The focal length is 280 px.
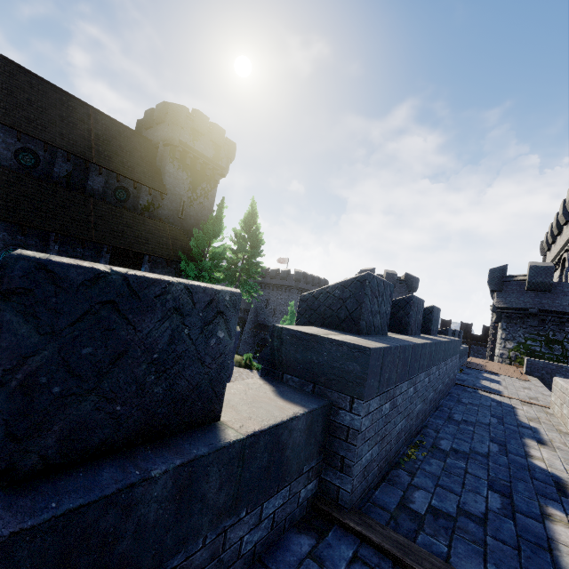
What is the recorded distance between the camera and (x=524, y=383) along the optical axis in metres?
13.6

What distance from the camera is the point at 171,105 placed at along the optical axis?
26.0 metres

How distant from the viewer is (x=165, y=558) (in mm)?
1528

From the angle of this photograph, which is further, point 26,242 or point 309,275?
point 309,275

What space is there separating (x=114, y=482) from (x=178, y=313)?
87 cm

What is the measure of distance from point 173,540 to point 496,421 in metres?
8.00

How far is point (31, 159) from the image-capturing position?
62.7 feet

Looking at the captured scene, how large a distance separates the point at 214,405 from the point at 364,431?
5.71 ft

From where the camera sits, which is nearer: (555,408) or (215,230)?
(555,408)

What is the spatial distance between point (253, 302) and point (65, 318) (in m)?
55.4

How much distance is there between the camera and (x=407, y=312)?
6789 mm

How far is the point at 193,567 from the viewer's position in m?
1.70

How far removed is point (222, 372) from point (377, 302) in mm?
3347

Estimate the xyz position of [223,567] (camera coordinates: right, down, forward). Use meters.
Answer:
(-0.41, 1.90, 1.91)

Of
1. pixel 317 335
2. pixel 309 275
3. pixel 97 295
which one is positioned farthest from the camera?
pixel 309 275

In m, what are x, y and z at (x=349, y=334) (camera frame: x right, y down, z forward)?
(0.93, 0.71, 4.05)

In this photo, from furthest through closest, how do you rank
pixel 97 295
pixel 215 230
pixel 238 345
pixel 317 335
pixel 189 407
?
pixel 238 345
pixel 215 230
pixel 317 335
pixel 189 407
pixel 97 295

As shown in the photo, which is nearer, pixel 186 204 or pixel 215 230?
pixel 215 230

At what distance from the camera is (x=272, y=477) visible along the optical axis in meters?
2.25

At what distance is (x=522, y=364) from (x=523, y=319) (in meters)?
3.39

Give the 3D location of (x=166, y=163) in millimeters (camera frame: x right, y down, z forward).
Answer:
(-11037, -11371, 26656)

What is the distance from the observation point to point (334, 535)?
2561mm

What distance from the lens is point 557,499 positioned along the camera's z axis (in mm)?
3809
